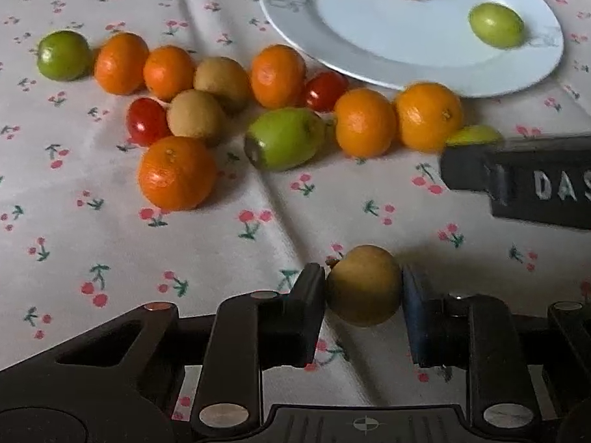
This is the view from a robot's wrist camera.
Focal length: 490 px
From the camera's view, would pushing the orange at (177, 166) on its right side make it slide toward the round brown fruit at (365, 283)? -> no
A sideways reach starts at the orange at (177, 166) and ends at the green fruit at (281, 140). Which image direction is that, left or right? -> right
